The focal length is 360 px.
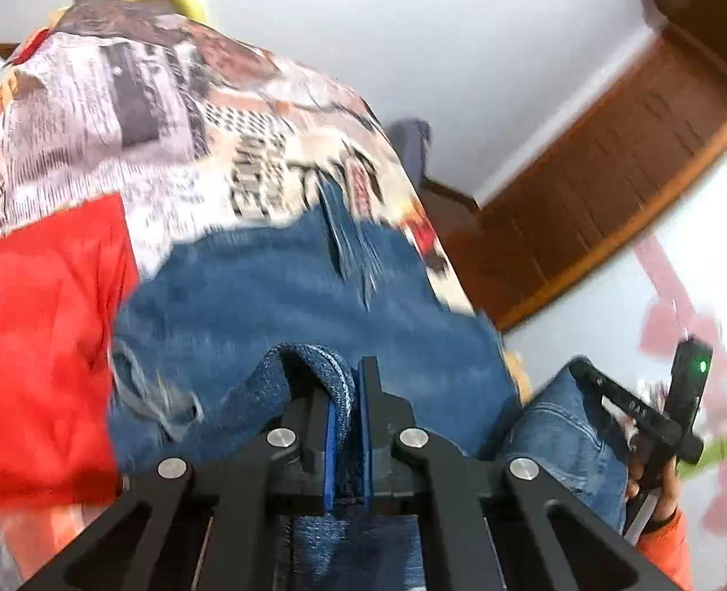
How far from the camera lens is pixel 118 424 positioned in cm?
16.3

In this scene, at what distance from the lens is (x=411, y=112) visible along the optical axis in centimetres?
152.0

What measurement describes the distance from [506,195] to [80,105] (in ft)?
7.335

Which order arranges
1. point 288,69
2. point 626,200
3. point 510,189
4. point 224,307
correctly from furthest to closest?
point 510,189 > point 626,200 > point 288,69 > point 224,307

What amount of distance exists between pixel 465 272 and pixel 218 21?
61.98 inches

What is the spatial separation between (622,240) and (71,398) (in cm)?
138.0

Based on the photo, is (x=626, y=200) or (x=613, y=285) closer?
(x=613, y=285)

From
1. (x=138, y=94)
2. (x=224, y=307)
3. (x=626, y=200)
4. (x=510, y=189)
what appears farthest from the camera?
(x=510, y=189)

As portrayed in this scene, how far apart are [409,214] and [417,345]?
0.314 meters

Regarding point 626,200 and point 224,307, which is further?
point 626,200

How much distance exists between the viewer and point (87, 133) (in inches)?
10.36

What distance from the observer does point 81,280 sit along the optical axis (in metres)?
0.189

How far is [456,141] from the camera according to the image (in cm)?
177.2

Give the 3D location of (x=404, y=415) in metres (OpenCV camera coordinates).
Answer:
(0.011, 0.032, 0.089)

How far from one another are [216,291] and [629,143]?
210.6 centimetres

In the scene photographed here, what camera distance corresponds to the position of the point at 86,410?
15.6 cm

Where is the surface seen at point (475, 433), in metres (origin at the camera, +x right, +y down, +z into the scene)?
(0.125, 0.155, 0.361)

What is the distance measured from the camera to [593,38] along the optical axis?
1.249m

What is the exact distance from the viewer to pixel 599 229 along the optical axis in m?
1.578

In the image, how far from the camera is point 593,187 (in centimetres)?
160.2

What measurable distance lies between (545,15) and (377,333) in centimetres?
178.0

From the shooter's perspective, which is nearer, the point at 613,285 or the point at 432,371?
the point at 432,371

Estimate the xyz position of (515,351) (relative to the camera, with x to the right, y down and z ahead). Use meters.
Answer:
(0.637, 0.239, 1.375)
